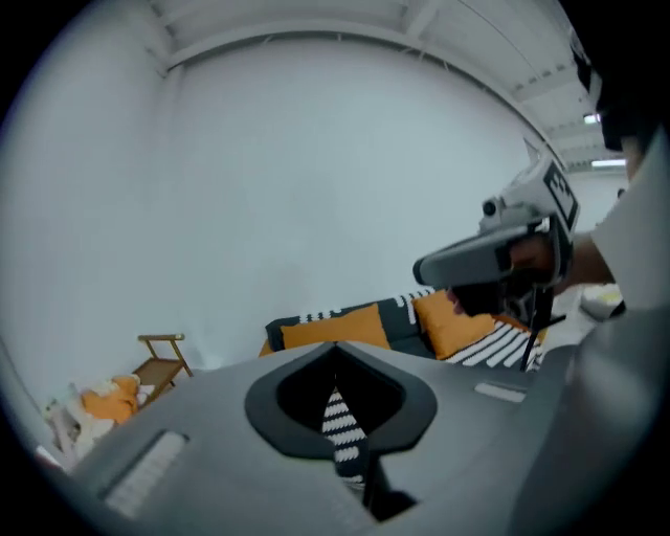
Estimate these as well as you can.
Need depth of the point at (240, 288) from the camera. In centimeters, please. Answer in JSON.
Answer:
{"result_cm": 84}
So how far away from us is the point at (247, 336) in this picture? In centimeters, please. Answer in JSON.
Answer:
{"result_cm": 88}
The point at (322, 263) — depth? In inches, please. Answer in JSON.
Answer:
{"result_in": 35}
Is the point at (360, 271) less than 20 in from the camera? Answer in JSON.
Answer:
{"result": false}
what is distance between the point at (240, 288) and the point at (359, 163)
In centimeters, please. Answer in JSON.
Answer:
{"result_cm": 103}
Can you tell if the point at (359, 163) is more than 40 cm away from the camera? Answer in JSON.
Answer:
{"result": true}
